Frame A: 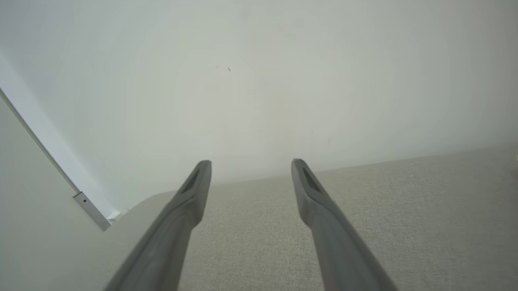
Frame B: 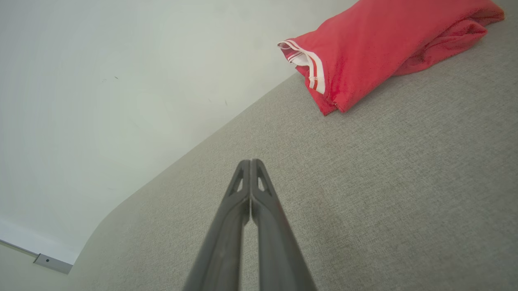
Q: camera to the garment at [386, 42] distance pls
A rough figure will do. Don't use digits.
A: Twenty-one centimetres.
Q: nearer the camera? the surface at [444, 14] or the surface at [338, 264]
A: The surface at [338, 264].
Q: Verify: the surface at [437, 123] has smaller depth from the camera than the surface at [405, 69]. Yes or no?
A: Yes.
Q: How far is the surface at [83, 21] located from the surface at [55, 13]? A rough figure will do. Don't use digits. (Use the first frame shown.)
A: Thirteen centimetres.
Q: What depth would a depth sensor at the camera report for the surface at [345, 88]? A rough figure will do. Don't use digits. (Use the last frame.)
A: Twenty-two centimetres.
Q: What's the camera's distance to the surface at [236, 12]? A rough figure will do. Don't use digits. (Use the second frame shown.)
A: Fifty-one centimetres.
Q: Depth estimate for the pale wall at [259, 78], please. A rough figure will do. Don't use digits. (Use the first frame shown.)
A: Fifty-one centimetres.
